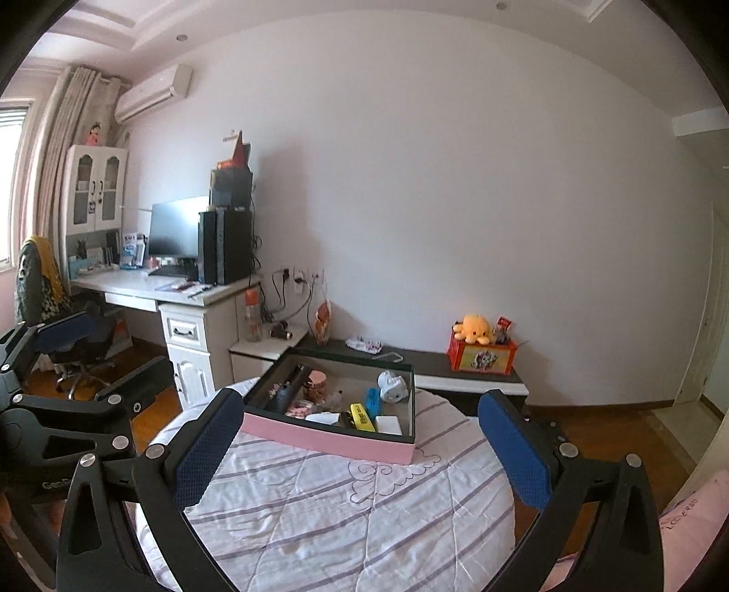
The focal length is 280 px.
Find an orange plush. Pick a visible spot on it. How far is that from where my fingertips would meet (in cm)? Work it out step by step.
Where the fingertips would meet: pixel (360, 389), depth ≈ 12.9 cm
Orange plush: pixel (474, 329), depth ≈ 125.3 cm
Forward = object depth - fingertip depth = 125.3 - 12.9 = 112.4 cm
Right of the fingertips ≈ 54.9 cm
Down from the fingertips ≈ 4.8 cm
Total distance = √(forward² + right² + down²) = √(112.4² + 54.9² + 4.8²) = 125.2 cm
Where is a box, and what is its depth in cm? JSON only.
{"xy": [353, 377], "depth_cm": 60.2}
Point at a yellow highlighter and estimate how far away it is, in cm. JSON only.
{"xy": [360, 418], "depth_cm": 43.5}
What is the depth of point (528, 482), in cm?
6.8
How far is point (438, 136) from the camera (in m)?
1.21
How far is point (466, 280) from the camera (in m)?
1.38
